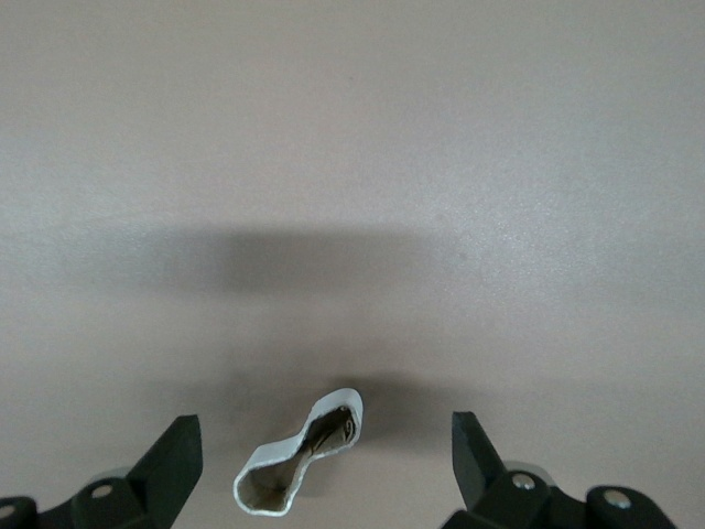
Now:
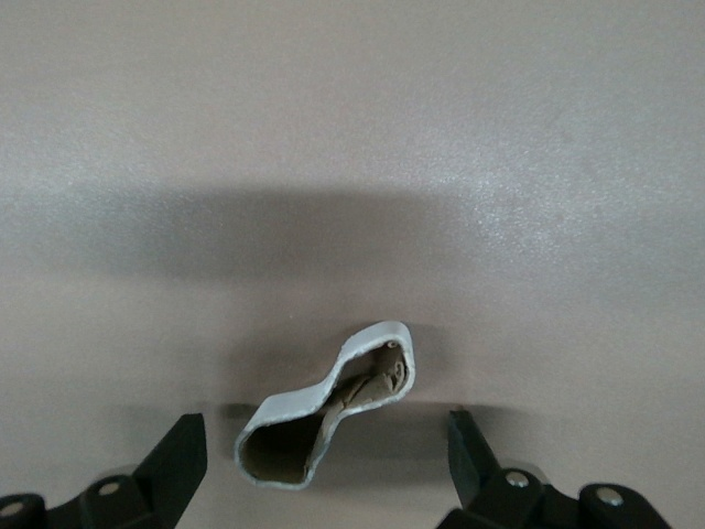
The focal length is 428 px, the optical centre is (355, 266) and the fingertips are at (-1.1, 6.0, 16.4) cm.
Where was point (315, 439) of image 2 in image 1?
[292, 477]
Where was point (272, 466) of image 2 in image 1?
[262, 498]
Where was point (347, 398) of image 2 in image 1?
[314, 446]
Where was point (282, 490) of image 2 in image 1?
[269, 517]
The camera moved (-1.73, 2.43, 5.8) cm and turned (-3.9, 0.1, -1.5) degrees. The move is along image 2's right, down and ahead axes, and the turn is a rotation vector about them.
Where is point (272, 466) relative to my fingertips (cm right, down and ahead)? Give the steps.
Match in image 1: (262, 498)
Lens distortion: small, but there's too little parallax to triangulate reliably
Depth ~ 14.4 cm
Right of the camera = (x - centre x) * depth / focal length = (272 - 355) * 14.4 / 428 = -2.8 cm
Down from the camera = (y - centre y) * depth / focal length = (466 - 266) * 14.4 / 428 = 6.7 cm
Offset = (right, down, depth) - fingertips = (-2.8, 6.7, 14.4) - (-1.1, 6.0, 16.4) = (-1.7, 0.7, -2.0) cm
Is that point where the fingertips would close? yes
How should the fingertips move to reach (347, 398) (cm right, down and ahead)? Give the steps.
Match in image 1: (314, 446)
Lens distortion: small
Without the rotation = (314, 446) rotated by (3.9, -0.1, 1.5) degrees = (310, 412)
Disparity in x = 310 - 347 = -37 px
Pixels from centre = 310 - 355 = -45 px
Depth = (focal length * move right - pixels from centre * move ahead) / disparity = (428 * (-1.73) - (-45) * 5.8) / (-37) = (-740.44 - (-261)) / (-37) = -479.44 / (-37) = 13.0 cm
Right of the camera = (x - centre x) * depth / focal length = (347 - 355) * 13.0 / 428 = -0.2 cm
Down from the camera = (y - centre y) * depth / focal length = (398 - 266) * 13.0 / 428 = 4.0 cm
Offset = (right, down, depth) - fingertips = (-0.2, 4.0, 13.0) - (-1.1, 6.0, 16.4) = (0.9, -2.0, -3.4) cm
Is that point where the fingertips would close? no
